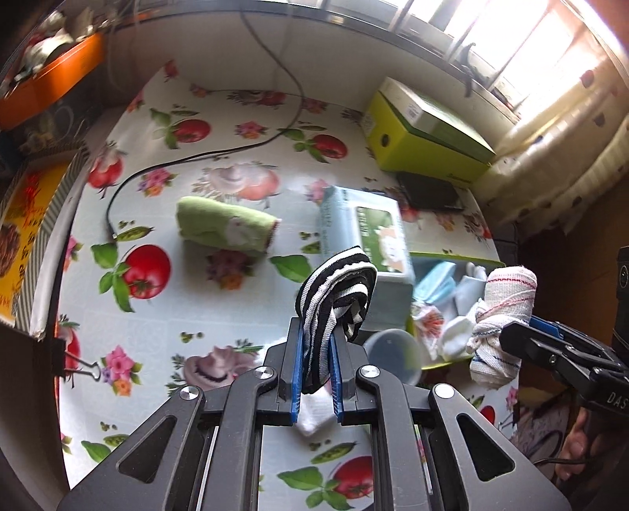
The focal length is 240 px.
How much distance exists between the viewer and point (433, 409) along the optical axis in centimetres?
6.0

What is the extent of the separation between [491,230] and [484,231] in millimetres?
137

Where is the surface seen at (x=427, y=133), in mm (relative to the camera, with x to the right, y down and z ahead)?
(188, -215, 323)

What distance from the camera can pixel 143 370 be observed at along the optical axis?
19.2 cm

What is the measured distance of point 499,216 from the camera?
0.501 meters

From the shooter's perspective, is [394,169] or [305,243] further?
[394,169]

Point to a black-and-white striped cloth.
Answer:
[339, 291]

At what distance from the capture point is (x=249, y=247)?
0.820 feet

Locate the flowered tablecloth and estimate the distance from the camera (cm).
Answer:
[158,315], 22.0 cm

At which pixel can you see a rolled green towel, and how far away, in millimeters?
[225,224], 233 millimeters

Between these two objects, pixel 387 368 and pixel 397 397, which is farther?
pixel 387 368

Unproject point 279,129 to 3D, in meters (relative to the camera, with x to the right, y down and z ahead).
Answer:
(-0.060, -0.240, 0.380)

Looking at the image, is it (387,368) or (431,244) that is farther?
(431,244)

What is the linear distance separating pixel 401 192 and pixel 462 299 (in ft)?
0.695

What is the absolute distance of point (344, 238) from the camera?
0.825 ft

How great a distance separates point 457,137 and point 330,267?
39.8cm

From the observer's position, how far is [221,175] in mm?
308

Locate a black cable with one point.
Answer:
(177,162)

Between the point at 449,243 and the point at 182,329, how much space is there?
429mm

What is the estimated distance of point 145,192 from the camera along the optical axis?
0.265 m

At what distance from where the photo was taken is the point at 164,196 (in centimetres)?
27.1
